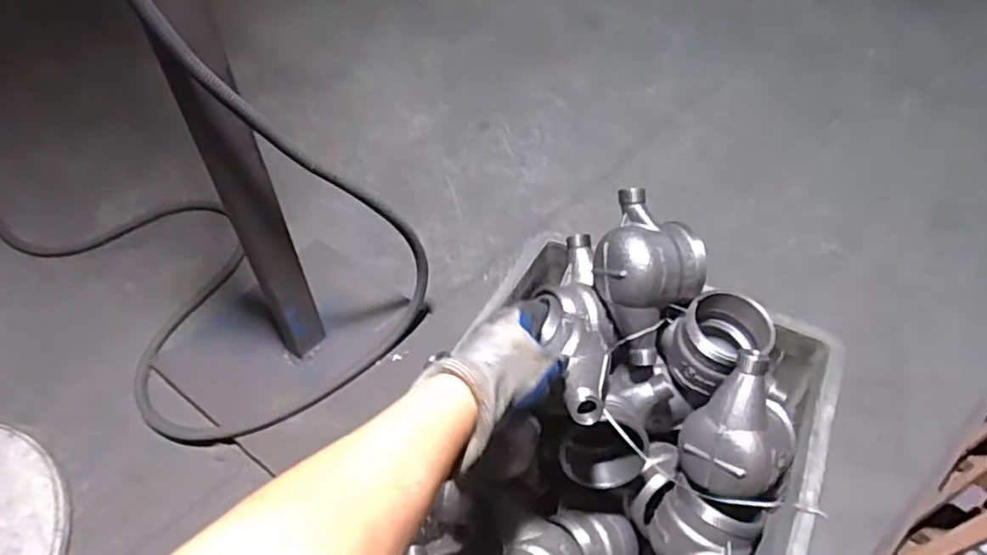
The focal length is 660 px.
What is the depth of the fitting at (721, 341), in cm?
62.2
